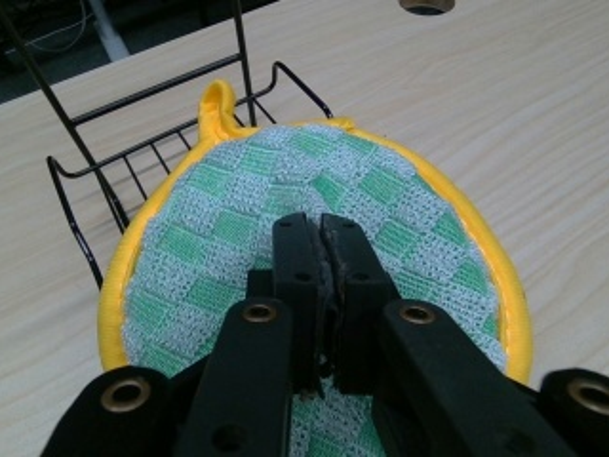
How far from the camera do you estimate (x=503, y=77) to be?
1.042ft

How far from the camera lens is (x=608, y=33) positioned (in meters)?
0.34

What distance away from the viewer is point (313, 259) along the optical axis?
90 millimetres

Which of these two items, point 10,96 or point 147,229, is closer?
point 147,229

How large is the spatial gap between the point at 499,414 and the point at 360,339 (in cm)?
3.2

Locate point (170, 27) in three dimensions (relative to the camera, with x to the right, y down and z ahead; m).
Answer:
(-0.516, -0.771, 1.549)

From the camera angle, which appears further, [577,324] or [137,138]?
[137,138]

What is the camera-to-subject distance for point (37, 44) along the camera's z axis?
149.1 cm

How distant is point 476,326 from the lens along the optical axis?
10.7 centimetres

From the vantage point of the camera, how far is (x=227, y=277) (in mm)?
120

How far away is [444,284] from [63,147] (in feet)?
0.94

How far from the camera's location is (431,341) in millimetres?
67

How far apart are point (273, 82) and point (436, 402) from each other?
237 mm

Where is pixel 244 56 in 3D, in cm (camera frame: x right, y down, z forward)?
(-3.5, -10.0, 23.7)

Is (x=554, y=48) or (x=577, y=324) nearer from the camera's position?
(x=577, y=324)

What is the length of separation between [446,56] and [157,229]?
292mm

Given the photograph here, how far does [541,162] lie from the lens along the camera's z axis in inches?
10.60

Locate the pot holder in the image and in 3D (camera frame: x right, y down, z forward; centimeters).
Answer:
(236, 229), at (-2.2, 0.0, 13.0)
